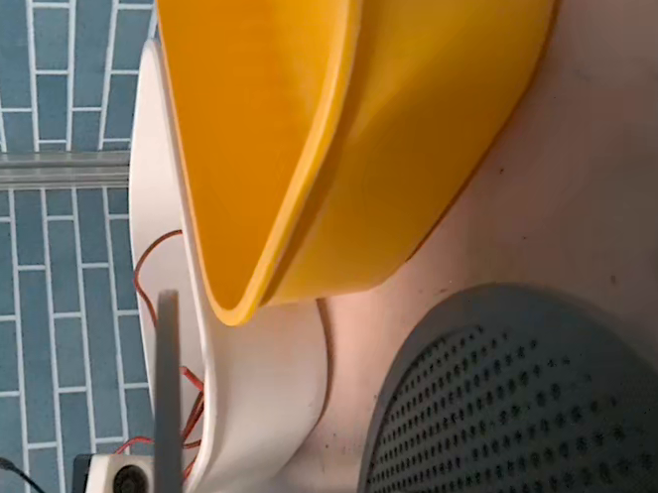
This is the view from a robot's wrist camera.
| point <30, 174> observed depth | 84.2 centimeters. |
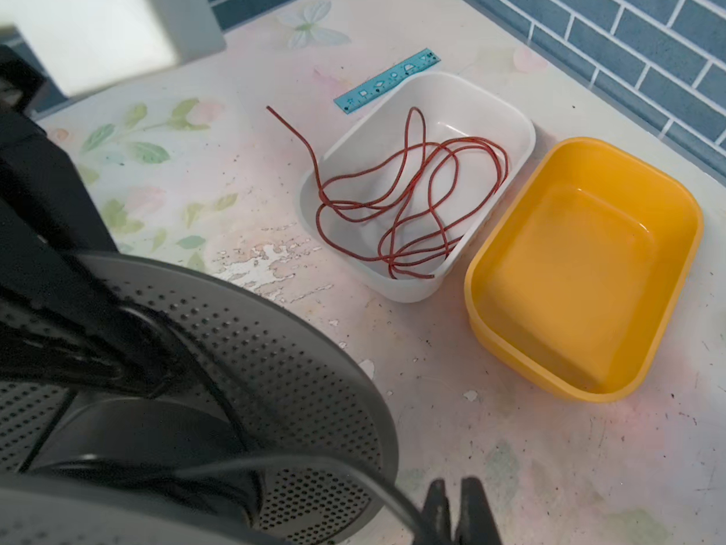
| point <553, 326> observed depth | 35.6 centimeters. |
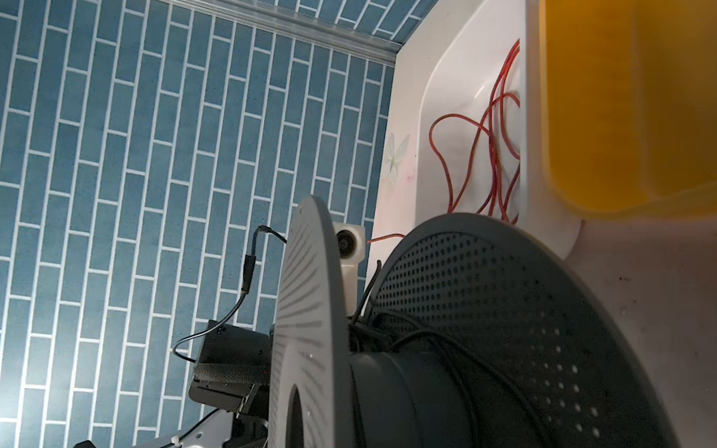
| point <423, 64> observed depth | 63.8 centimeters. |
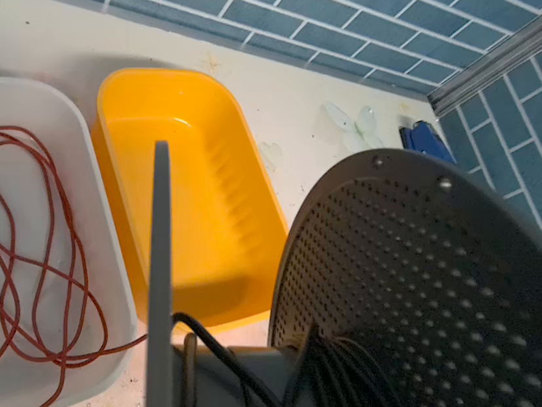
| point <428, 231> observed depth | 11.5 centimeters. |
